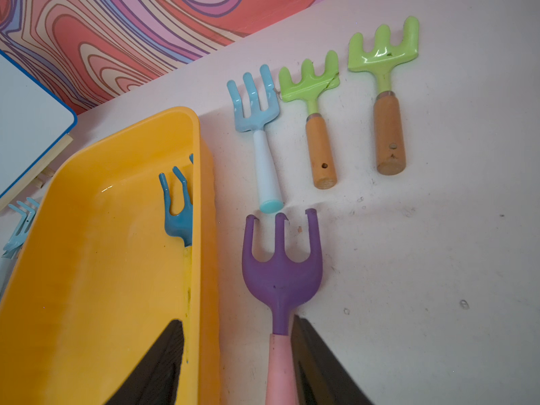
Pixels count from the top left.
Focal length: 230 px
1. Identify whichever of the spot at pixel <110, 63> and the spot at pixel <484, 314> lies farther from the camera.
spot at pixel <110, 63>
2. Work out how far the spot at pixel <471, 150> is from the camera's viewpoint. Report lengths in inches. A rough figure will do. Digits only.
9
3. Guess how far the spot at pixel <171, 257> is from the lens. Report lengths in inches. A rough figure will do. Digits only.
10
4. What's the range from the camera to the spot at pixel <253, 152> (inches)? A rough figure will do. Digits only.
12
